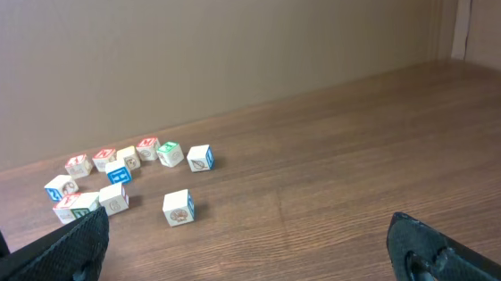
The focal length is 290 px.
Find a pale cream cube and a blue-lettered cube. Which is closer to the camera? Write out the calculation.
Pale cream cube: at (114, 201), depth: about 39.7 cm
Blue-lettered cube: at (200, 155), depth: about 44.4 cm
Compare the depths: 39.7 < 44.4
Answer: pale cream cube
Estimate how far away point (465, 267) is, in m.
0.06
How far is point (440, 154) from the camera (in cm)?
37.3
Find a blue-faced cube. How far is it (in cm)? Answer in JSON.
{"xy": [61, 186], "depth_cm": 45.4}
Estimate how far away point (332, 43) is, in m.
0.61
